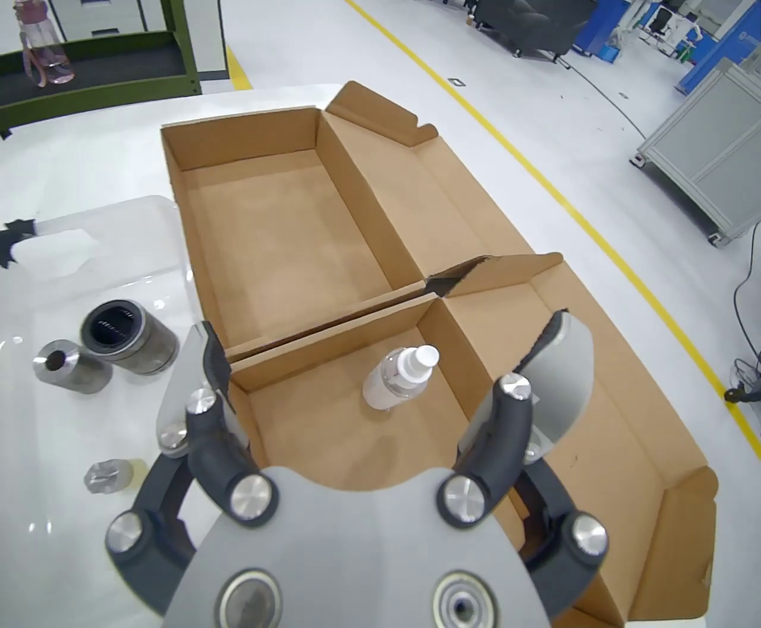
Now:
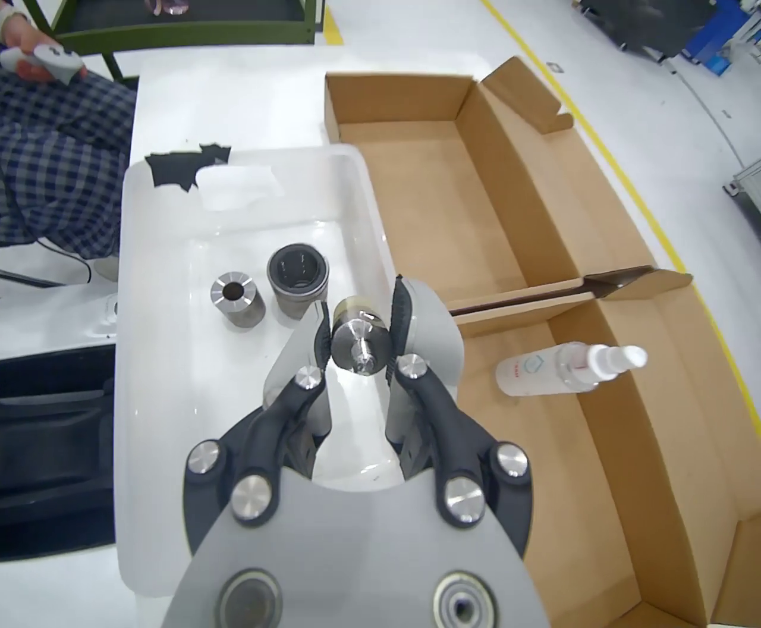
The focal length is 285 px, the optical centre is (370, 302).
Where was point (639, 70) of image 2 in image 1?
[535, 71]
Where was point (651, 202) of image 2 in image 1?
[563, 188]
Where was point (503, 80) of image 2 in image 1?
[344, 104]
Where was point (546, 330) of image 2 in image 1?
[417, 335]
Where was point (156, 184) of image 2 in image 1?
out of view
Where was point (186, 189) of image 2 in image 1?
[5, 266]
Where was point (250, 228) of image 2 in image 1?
[95, 289]
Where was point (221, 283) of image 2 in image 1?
[44, 354]
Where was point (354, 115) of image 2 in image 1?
[203, 159]
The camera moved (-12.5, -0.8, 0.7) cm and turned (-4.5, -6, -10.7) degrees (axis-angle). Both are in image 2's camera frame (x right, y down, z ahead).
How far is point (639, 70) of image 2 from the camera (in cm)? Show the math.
Same point in image 1: (535, 71)
Lens distortion: too large to triangulate
Depth by eye ≈ 236.2 cm
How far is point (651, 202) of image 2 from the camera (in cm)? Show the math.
Same point in image 1: (563, 188)
Lens distortion: too large to triangulate
Depth by eye ≈ 154.5 cm
